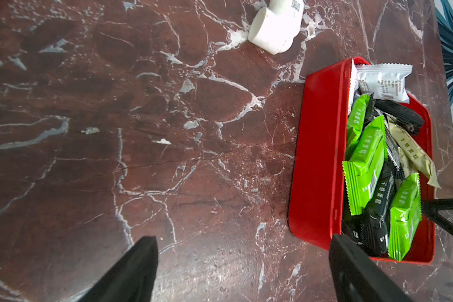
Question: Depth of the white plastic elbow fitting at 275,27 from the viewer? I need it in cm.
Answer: 21.5 cm, roughly.

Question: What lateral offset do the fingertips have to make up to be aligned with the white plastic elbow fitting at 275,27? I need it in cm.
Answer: Something like 3.2 cm right.

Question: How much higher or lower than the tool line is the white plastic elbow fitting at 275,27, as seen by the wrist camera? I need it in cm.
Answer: Moving 6.4 cm up aligns it.

